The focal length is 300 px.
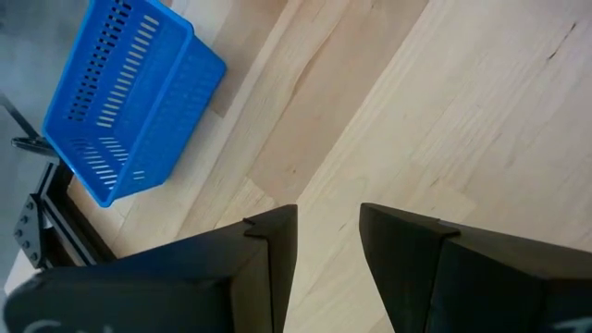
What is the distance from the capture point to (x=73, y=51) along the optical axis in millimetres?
251

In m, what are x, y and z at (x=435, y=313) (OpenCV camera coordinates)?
(0.029, 0.031, 0.063)

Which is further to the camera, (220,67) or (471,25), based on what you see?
(220,67)

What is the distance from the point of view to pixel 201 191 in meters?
0.267

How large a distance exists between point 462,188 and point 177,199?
23.5cm

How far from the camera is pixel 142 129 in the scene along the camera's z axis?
212 millimetres

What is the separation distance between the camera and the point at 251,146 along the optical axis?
0.246m

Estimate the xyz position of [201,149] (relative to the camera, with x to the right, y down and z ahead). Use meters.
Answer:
(-0.087, -0.018, 0.267)

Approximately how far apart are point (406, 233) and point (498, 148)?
13.9 centimetres

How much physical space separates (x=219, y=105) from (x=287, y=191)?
9.7 centimetres

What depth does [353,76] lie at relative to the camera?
211mm

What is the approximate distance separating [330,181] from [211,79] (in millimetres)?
128

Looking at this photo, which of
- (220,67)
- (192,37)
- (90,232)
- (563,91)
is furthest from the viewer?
(90,232)

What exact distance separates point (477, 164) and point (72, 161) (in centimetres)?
31.0

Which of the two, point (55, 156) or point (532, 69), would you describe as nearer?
point (532, 69)

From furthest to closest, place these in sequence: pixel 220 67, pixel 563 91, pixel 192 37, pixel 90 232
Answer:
pixel 90 232
pixel 220 67
pixel 192 37
pixel 563 91

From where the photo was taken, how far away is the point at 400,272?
7.8 cm

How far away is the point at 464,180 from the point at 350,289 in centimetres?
10.7

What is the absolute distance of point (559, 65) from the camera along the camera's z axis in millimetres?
164

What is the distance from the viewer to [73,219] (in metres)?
0.328

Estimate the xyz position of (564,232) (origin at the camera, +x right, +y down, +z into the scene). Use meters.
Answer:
(0.147, 0.035, 0.163)

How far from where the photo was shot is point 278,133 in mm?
236

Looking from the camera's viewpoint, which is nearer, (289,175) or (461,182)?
(461,182)
